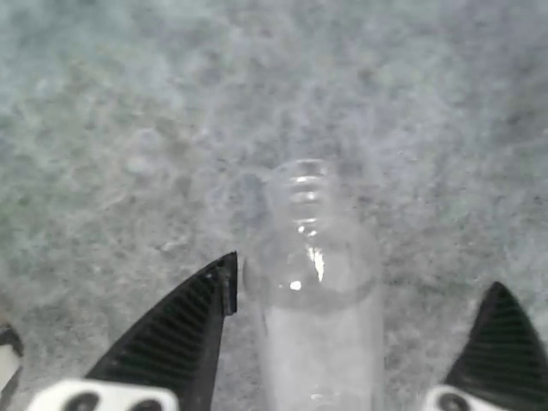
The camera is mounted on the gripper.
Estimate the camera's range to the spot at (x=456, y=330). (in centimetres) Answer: approx. 16.7 cm
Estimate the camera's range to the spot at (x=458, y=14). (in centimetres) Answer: approx. 11.3 cm
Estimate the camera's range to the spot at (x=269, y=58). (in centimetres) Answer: approx. 11.7 cm
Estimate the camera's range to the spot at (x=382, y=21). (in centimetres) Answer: approx. 11.3 cm
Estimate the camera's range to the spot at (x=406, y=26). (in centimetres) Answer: approx. 11.4 cm
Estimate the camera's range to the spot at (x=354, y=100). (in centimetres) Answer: approx. 12.3 cm
